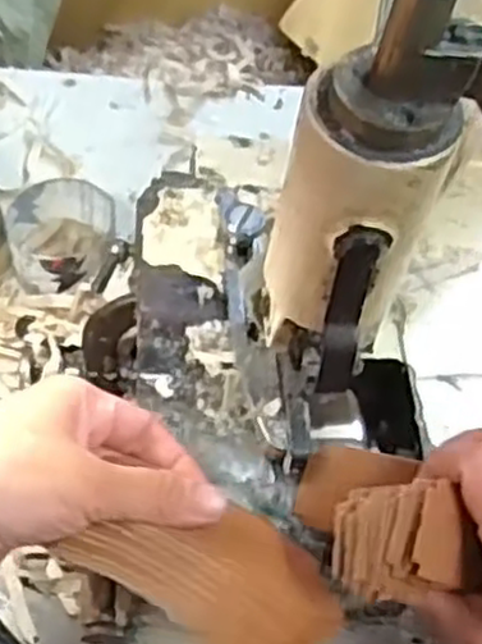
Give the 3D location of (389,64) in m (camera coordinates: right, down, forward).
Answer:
(0.041, -0.071, 0.263)

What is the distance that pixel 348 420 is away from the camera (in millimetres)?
407

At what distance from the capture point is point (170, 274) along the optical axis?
1.446ft

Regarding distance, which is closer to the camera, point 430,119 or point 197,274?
point 430,119

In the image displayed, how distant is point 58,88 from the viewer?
694mm

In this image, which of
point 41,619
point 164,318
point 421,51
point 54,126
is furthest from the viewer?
point 54,126

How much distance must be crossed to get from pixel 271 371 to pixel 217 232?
0.090m

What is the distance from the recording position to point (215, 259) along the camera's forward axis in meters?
0.446

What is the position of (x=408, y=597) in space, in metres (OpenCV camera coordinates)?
(0.067, 0.110, 0.358)

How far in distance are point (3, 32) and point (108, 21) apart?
1.198 ft

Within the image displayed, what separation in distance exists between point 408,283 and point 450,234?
4.6 cm

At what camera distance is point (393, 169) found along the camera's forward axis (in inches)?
10.65

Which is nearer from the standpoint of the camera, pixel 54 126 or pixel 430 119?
pixel 430 119

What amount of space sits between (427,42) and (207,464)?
19.9 centimetres

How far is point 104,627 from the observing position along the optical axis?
1.321 ft

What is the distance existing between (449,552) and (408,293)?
150 mm

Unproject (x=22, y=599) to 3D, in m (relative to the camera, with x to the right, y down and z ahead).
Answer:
(-0.120, 0.152, 0.474)

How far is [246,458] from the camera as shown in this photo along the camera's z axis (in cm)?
38.8

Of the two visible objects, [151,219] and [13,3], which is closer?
[151,219]

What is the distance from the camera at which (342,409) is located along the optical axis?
1.346ft

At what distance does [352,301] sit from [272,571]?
0.113m

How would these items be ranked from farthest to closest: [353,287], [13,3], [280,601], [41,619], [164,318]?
1. [13,3]
2. [41,619]
3. [164,318]
4. [280,601]
5. [353,287]

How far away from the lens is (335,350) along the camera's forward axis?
0.320 m
